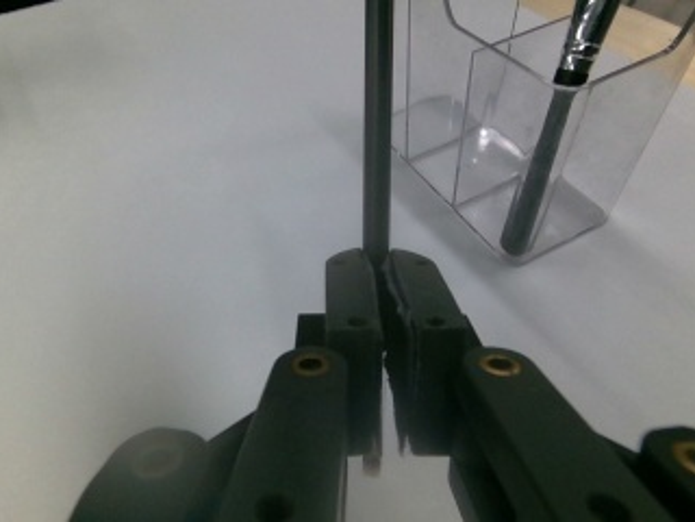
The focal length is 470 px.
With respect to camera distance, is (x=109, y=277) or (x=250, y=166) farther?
(x=250, y=166)

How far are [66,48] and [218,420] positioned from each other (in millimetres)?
360

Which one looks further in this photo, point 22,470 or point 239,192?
point 239,192

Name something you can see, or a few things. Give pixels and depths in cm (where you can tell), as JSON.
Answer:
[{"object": "holder", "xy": [635, 98], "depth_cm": 15.5}, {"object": "brush", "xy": [546, 140], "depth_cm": 15.5}, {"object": "stick", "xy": [376, 131]}]

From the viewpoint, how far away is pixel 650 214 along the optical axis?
0.711 feet

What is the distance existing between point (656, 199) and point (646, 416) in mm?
110

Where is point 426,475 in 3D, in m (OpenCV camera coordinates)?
(0.026, 0.070, 0.155)

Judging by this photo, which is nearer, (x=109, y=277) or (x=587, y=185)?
(x=587, y=185)

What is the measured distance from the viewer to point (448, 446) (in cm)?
7.8

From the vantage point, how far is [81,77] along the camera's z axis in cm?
34.5

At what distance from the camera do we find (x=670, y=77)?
0.510 ft

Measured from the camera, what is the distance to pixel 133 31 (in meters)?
0.386

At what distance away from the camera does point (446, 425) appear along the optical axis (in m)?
0.077

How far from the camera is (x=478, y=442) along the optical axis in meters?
0.062

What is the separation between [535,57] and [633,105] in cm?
4.3

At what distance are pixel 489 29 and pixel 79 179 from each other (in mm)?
235

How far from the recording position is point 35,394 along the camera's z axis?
7.23 inches

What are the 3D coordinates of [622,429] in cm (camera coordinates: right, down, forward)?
(9.2, 5.6, 16.0)
